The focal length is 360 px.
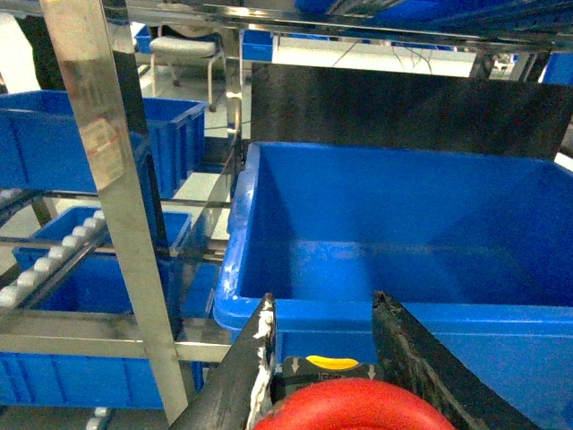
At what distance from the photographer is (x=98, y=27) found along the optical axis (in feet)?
0.685

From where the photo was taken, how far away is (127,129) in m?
0.250

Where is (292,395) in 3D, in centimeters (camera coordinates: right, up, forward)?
(0.0, -3.2, 6.6)

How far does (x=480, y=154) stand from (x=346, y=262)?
10.27 inches

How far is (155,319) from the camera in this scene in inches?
14.69

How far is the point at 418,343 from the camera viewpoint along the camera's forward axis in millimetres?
75

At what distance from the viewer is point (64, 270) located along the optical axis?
21.64 inches

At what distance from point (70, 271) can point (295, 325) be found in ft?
1.586

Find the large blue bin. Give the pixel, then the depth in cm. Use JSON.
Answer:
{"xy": [394, 270], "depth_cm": 55.5}

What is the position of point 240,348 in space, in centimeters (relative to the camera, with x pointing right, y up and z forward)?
(-1.1, -2.6, 7.5)

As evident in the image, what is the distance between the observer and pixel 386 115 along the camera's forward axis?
20.52 inches

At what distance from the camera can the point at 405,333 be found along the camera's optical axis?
0.078 metres

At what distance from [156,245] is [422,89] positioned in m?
0.409

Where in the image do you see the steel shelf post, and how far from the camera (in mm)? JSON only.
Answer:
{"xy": [115, 205], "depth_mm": 286}

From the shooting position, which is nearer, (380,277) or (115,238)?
(115,238)

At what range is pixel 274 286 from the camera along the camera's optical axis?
1.665 ft

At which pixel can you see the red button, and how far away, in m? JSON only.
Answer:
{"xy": [355, 405], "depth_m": 0.063}

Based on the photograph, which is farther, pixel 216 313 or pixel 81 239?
pixel 81 239

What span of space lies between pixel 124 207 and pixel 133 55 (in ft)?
0.369

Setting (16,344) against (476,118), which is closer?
(16,344)
